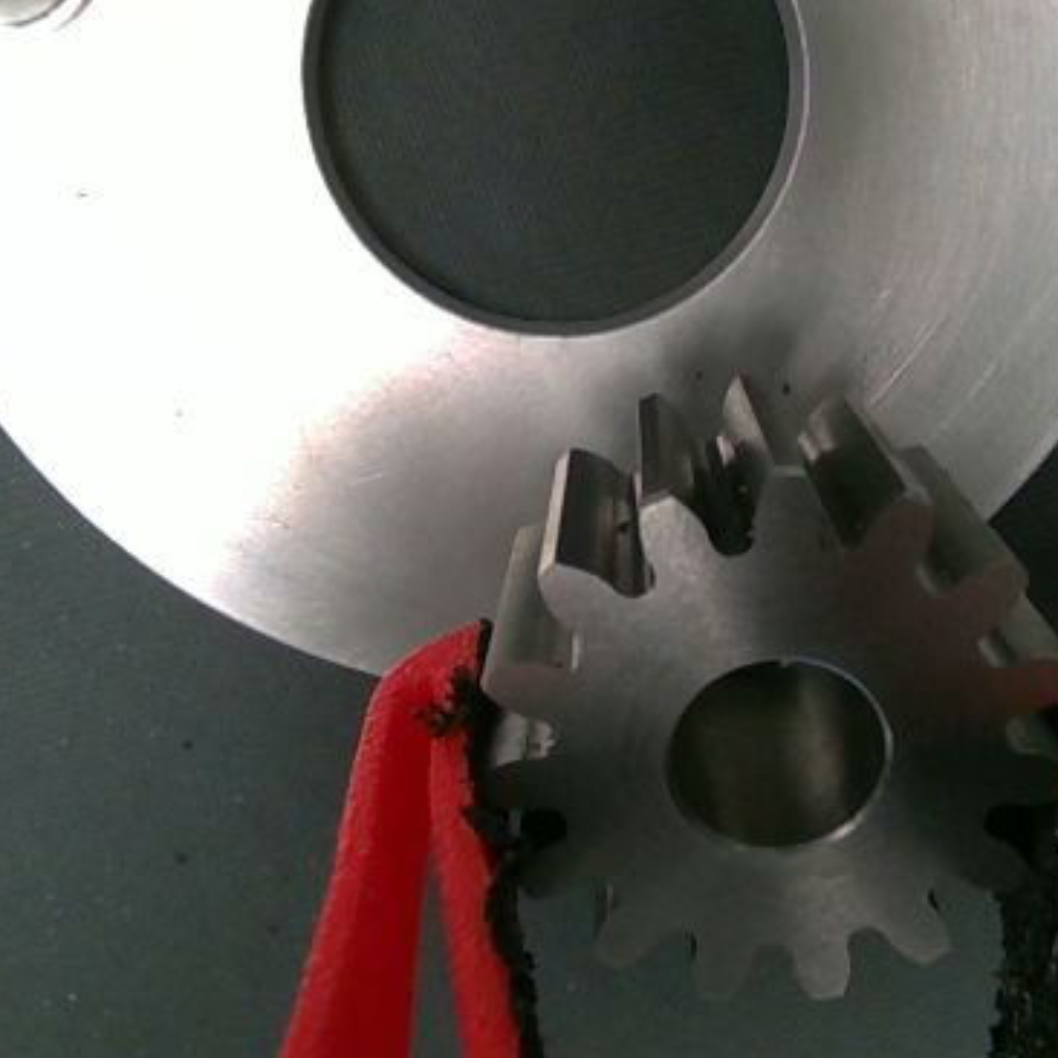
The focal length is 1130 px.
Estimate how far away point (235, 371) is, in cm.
11.8
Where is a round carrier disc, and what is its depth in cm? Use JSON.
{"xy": [319, 440], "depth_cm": 12.1}
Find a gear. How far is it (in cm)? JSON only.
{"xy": [770, 773], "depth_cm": 8.3}
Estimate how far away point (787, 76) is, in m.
0.120
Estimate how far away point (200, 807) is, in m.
0.139
